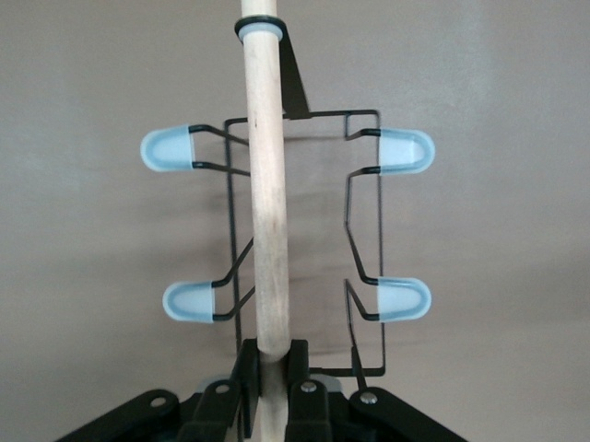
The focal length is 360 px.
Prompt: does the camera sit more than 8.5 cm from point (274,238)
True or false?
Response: true

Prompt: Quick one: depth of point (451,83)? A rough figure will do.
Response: 37 cm

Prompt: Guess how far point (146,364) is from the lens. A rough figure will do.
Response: 40 cm

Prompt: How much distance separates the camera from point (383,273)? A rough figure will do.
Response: 39 cm

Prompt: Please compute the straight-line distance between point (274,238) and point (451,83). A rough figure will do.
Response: 32 cm

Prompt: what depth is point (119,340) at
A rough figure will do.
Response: 40 cm

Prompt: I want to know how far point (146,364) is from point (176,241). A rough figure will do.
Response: 15 cm

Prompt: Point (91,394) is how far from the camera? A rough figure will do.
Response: 40 cm

